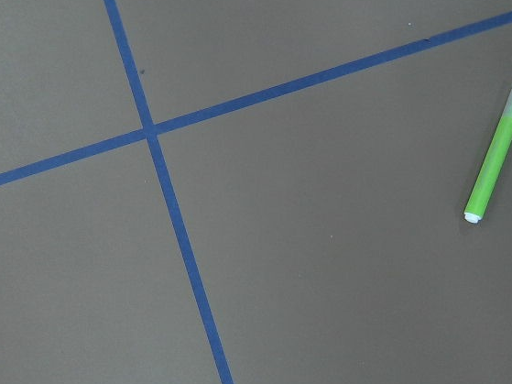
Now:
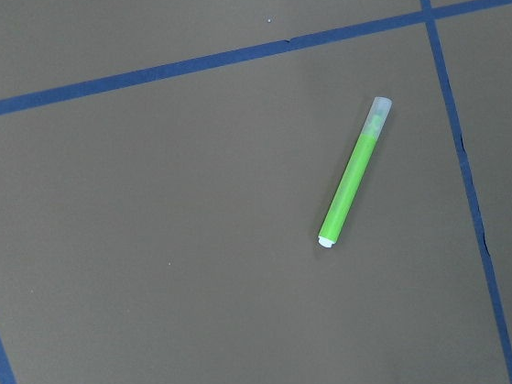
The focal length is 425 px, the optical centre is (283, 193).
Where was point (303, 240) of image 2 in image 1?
[450, 217]
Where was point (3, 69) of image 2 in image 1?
[205, 86]
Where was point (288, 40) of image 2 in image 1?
[428, 39]
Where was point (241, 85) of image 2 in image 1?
[387, 82]
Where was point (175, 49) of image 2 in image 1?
[331, 57]
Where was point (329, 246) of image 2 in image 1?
[475, 221]
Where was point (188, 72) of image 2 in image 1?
[342, 75]
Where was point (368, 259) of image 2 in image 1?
out of view
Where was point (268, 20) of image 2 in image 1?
[409, 24]
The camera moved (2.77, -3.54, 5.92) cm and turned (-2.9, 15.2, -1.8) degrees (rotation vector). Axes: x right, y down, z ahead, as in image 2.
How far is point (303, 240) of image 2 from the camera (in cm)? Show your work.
Match in image 1: (450, 217)
Lens distortion: small
Without the rotation = (450, 217) rotated by (2.9, -15.2, 1.8) degrees = (329, 198)
Disparity in y = 198 - 240 = -42 px
Pixels from centre = 198 - 193 = 5 px
Depth = (focal length * move down - pixels from centre * move ahead) / disparity = (425 * (-3.54) - 5 * 5.92) / (-42) = (-1504.5 - 29.6) / (-42) = -1534.1 / (-42) = 36.5 cm
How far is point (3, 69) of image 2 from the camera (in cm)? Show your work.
Match in image 1: (205, 86)
Lens distortion: small
Without the rotation = (205, 86) rotated by (2.9, -15.2, 1.8) degrees = (81, 47)
Disparity in x = 81 - 3 = 78 px
Pixels from centre = 81 - 283 = -202 px
Depth = (focal length * move right - pixels from centre * move ahead) / disparity = (425 * 2.77 - (-202) * 5.92) / 78 = (1177.25 - (-1195.84)) / 78 = 2373.09 / 78 = 30.4 cm
